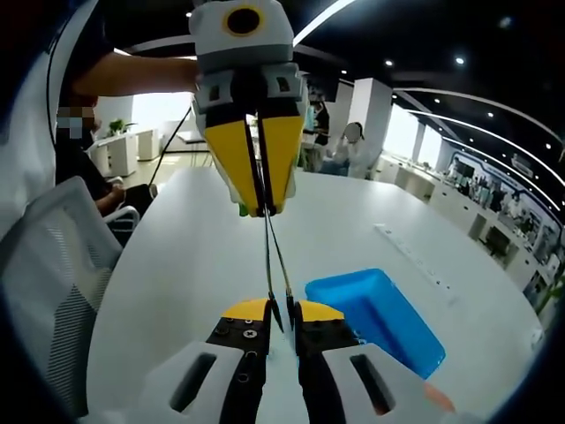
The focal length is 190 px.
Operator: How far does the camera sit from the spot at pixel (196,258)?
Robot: 0.27 meters
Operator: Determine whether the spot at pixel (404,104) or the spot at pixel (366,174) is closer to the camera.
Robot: the spot at pixel (366,174)
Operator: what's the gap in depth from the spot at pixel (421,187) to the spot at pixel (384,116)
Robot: 0.95 meters
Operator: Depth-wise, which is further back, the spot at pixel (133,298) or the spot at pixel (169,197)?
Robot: the spot at pixel (169,197)
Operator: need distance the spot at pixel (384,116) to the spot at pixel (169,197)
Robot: 4.33 meters
